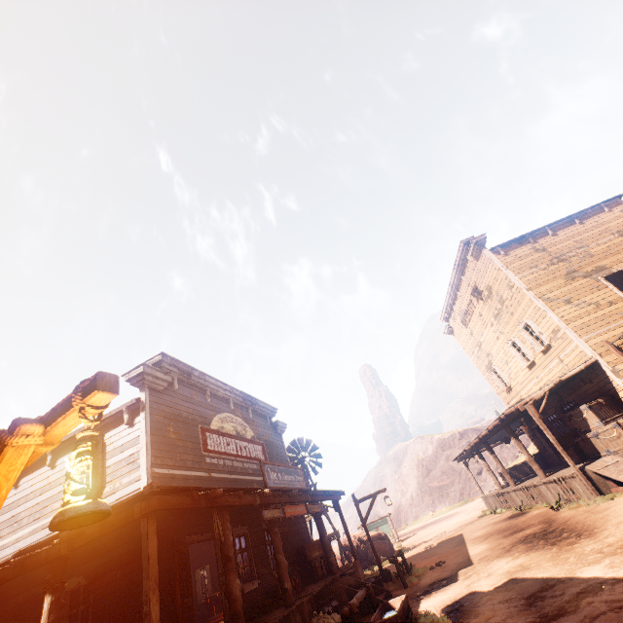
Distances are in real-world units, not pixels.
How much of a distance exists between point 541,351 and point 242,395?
50.9ft

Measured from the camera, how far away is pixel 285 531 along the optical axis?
43.5 ft

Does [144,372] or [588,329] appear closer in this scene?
[144,372]

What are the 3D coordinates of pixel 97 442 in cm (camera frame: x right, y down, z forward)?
(-109, 67, 159)

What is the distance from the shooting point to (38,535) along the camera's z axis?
8656 millimetres

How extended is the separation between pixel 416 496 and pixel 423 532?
28.7 meters

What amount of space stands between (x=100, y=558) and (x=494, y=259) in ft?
64.9

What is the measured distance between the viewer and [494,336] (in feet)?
65.2

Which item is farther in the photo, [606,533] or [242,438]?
[242,438]

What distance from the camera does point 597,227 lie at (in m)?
16.7

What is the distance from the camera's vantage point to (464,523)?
21203 mm

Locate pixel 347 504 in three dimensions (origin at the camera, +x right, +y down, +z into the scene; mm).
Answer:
(8826, 47997, 77375)

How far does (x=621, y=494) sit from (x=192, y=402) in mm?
14851

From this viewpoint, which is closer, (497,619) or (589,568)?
(497,619)

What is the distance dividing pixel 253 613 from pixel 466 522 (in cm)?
1817

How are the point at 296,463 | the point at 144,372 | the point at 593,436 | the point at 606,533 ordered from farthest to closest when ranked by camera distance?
1. the point at 296,463
2. the point at 593,436
3. the point at 144,372
4. the point at 606,533

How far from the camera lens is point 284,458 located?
55.3ft

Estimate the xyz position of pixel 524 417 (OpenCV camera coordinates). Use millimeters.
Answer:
(13806, 6855, 20219)

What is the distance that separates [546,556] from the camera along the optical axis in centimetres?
749

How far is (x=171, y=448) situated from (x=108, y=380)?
30.6ft

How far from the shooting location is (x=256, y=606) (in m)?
9.27

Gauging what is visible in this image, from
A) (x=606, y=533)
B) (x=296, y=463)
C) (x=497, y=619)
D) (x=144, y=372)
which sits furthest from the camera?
(x=296, y=463)

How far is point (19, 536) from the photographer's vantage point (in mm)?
8867
